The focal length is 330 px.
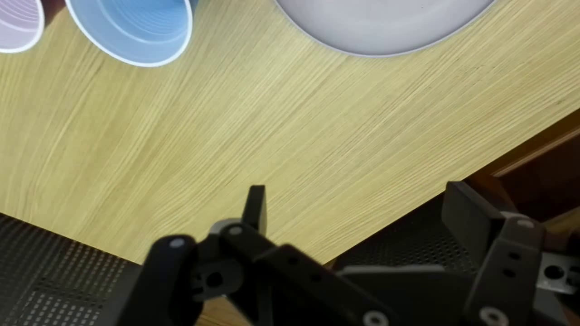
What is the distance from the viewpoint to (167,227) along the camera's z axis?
61.2 cm

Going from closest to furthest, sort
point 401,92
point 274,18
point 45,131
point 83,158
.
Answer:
point 274,18
point 401,92
point 45,131
point 83,158

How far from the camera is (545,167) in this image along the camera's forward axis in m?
1.06

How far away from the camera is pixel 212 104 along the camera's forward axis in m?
0.43

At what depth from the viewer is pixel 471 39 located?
369mm

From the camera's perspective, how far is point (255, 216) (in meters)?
0.13

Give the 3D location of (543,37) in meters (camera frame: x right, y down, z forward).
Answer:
(0.276, -0.135, 0.365)

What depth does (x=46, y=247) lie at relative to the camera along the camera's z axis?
89.7cm

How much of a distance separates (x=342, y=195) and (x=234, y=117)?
22.0 cm

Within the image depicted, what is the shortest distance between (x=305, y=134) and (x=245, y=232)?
0.36 meters

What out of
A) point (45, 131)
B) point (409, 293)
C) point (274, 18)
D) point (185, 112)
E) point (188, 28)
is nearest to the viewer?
point (409, 293)

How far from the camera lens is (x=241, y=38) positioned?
1.235 feet

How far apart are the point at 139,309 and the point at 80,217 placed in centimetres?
63.2

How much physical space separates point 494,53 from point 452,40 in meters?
0.05

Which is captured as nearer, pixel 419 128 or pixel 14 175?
pixel 419 128

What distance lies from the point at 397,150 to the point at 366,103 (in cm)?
9.5

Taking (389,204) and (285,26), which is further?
(389,204)

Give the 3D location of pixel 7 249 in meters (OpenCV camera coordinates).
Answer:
(-0.719, 0.228, 0.833)

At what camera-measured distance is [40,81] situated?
420 millimetres

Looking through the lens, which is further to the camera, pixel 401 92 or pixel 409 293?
pixel 401 92

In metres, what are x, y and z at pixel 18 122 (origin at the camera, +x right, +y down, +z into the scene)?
(-0.386, -0.051, 0.465)

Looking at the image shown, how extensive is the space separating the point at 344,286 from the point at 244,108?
0.38m

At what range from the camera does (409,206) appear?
21.80 inches
